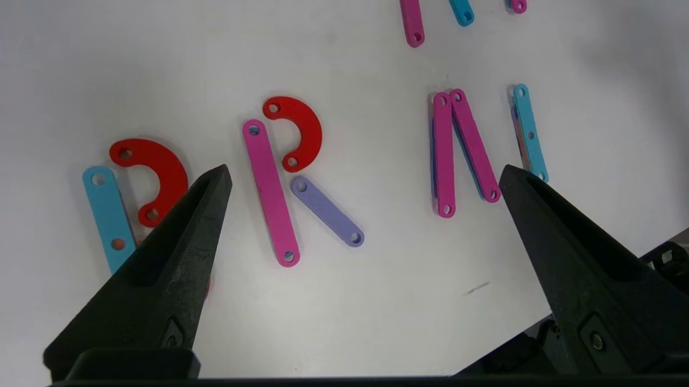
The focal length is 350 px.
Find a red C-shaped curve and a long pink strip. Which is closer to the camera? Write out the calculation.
Red C-shaped curve: at (288, 108), depth: about 31.2 cm
Long pink strip: at (441, 100), depth: about 36.3 cm
Depths: 31.2 < 36.3
Closer to the camera: red C-shaped curve
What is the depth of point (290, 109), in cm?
31.3
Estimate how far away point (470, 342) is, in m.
0.374
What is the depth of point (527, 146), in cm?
39.5
